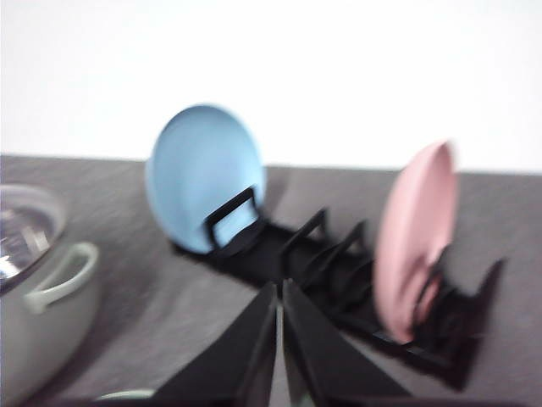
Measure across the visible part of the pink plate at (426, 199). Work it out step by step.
Actual span: about 18.3 cm
Edges: (389, 334), (439, 142)
Apparent span = sqrt((439 - 389)^2 + (334 - 142)^2) = 198 px
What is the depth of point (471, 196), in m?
0.662
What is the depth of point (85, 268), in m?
0.349
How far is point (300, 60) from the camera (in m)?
0.675
